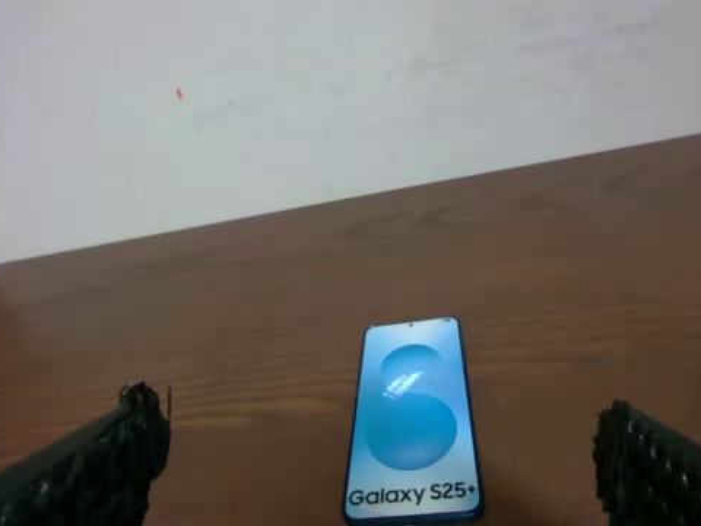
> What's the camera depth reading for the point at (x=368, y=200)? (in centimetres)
59.4
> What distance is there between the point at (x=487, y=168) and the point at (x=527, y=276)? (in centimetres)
23.7
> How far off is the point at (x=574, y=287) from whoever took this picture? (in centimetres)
37.0
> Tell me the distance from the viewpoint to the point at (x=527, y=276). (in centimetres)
39.4
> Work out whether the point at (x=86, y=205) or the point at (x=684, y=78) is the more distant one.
point at (x=86, y=205)
